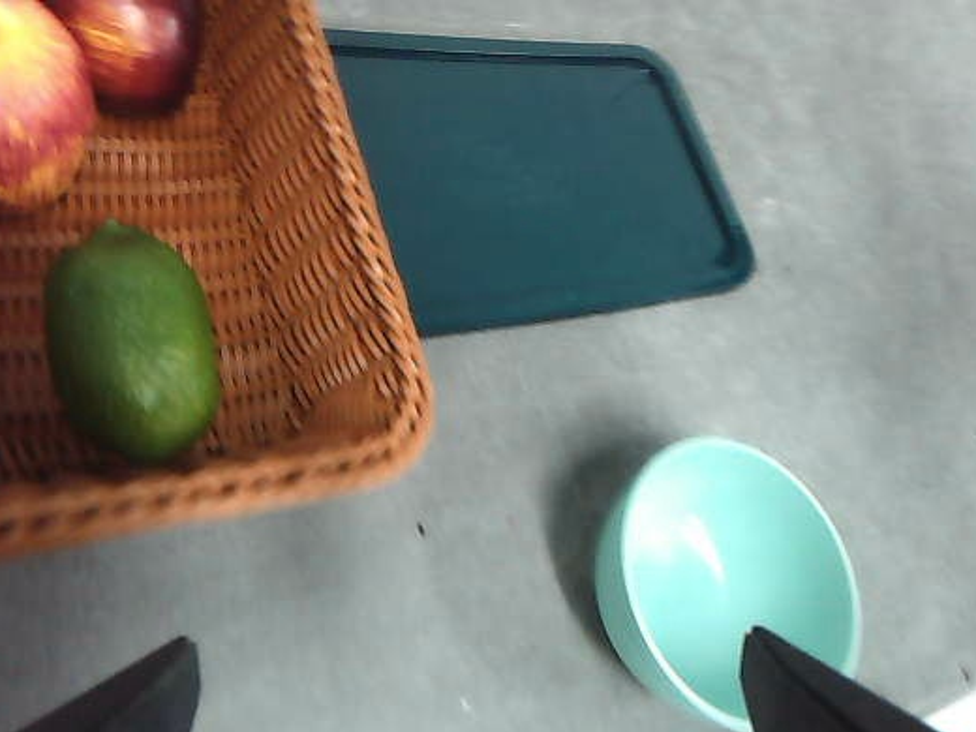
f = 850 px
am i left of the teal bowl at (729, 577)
yes
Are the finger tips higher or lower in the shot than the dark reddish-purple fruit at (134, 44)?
lower
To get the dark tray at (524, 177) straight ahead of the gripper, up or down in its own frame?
up
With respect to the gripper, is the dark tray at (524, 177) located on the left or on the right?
right
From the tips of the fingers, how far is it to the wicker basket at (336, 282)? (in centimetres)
23.1
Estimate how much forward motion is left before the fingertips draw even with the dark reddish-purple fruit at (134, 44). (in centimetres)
23.3
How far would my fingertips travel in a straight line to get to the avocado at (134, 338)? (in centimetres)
19.0
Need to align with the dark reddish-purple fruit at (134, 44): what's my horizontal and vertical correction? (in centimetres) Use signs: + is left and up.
12.2, 10.0
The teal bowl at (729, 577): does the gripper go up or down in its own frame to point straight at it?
down
